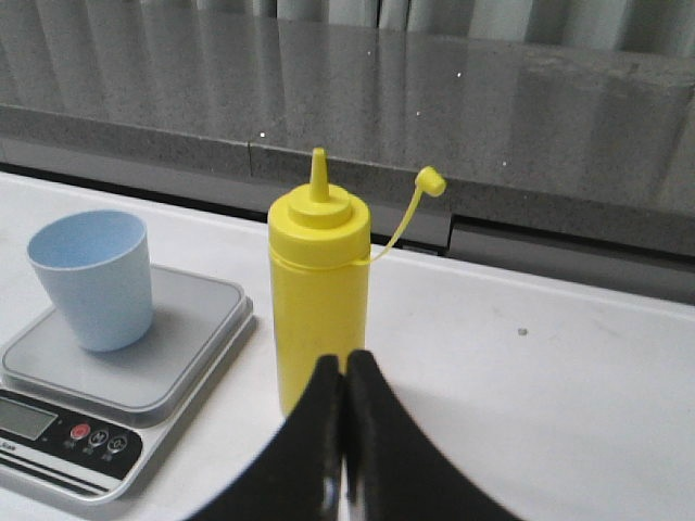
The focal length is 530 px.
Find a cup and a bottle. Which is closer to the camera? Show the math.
Cup: pixel (102, 297), depth ≈ 35.3 cm
Bottle: pixel (319, 225), depth ≈ 30.1 cm
Comparison: 30.1 < 35.3
Answer: bottle
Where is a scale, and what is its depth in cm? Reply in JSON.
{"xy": [85, 417], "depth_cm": 36.2}
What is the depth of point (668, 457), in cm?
37.4
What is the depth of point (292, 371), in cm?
36.3
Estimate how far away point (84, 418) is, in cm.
36.1
